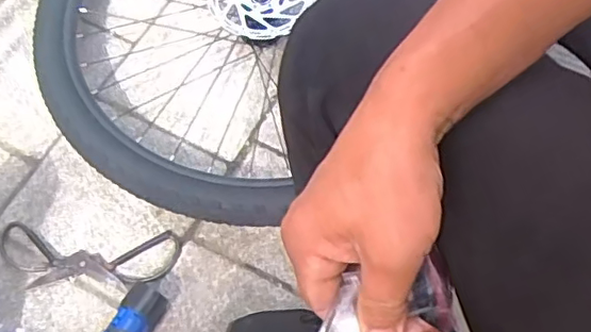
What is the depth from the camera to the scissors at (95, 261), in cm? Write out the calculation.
Opposite edges: (0, 247), (179, 257)
Real size across the view ≈ 24.4 cm
Size in the image = √((179 - 0)² + (257 - 247)²) = 179 px
Focal length ≈ 610 px
Depth = focal length × real size / size in the image = 610 × 24.4 / 179 = 83.2 cm
